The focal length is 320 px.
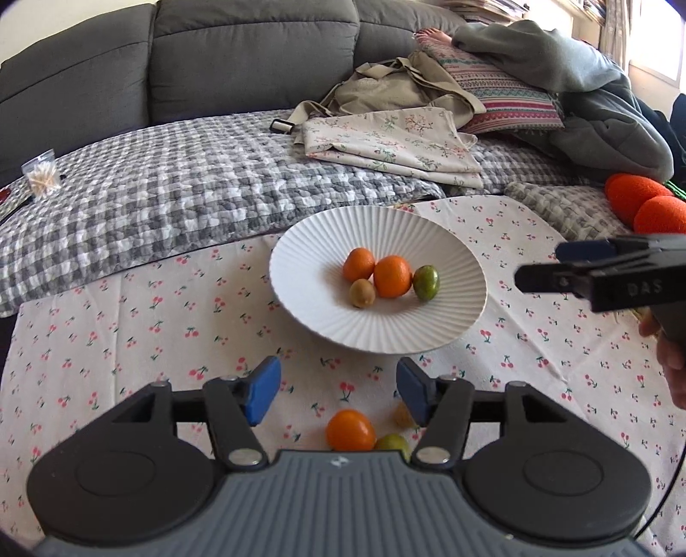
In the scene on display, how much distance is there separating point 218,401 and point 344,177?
0.406 meters

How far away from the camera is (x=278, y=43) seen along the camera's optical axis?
64.5 centimetres

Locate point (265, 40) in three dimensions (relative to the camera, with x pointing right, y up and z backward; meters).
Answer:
(-0.191, 0.648, -0.633)

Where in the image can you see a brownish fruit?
[403,414]

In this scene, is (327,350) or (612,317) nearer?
(327,350)

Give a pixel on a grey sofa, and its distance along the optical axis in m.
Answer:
(257, 56), 0.643 m

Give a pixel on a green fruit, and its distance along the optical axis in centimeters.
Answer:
(425, 282), 29.9 centimeters

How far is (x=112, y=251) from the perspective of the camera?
1.051 ft

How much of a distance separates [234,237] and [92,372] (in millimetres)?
230

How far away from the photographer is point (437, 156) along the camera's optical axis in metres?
0.509

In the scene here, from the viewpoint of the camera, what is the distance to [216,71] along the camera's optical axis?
629 millimetres

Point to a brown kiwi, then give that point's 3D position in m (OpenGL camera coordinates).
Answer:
(362, 292), at (0.023, -0.005, -0.298)

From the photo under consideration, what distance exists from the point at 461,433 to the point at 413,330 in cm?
20.4

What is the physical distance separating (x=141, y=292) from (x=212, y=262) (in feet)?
0.309

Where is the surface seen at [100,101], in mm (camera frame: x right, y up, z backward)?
(-617, 482, -544)

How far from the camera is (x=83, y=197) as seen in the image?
1.110 feet

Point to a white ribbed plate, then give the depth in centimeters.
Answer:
(309, 266), 32.5 centimeters

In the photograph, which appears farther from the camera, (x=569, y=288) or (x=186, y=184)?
(x=186, y=184)

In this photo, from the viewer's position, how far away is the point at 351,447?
198 mm

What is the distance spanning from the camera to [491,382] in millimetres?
254

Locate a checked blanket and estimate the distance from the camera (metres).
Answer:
[172,193], 0.363 metres

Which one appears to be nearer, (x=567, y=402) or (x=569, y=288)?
(x=569, y=288)

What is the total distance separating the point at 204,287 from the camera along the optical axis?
0.325 metres
